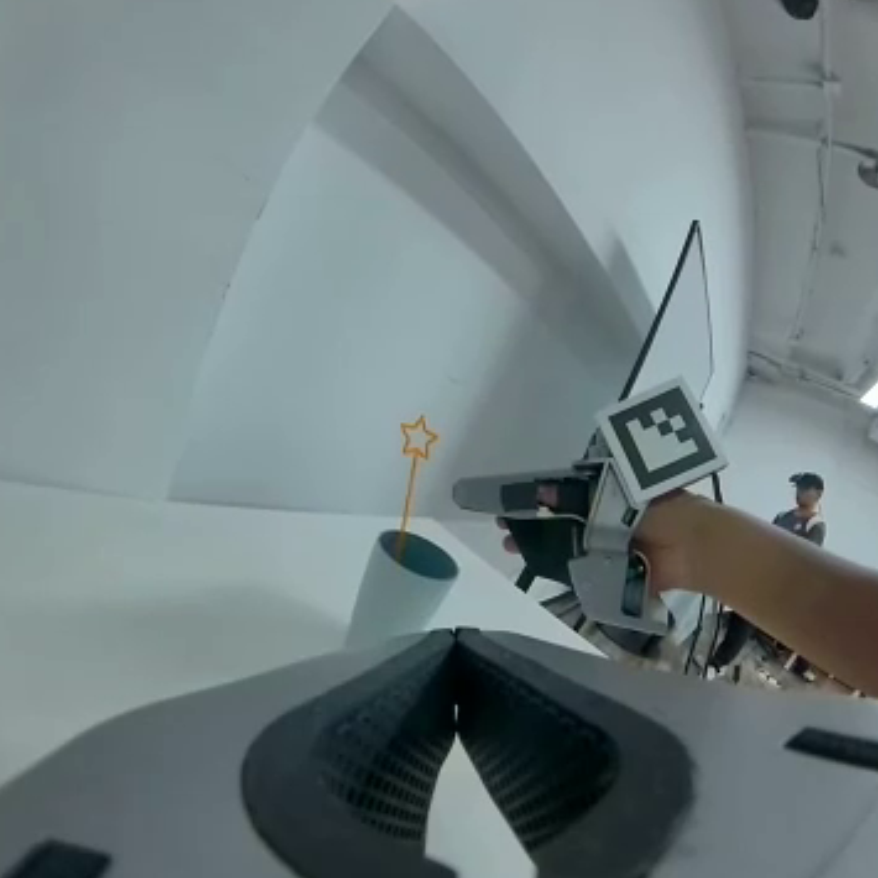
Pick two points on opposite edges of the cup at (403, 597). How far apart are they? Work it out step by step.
Real span: about 6.6 cm
Edges: (361, 583), (436, 608)
Span in the image = sqrt((436 - 361)^2 + (608 - 583)^2) = 79 px
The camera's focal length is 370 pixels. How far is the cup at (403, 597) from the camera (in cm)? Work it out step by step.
Distance = focal length * real span / span in the image = 370 * 6.6 / 79 = 30.9 cm
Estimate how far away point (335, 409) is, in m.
0.699
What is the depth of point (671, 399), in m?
0.210
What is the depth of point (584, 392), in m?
1.353
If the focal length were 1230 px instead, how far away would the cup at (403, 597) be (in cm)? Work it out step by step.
Distance = focal length * real span / span in the image = 1230 * 6.6 / 79 = 102.8 cm
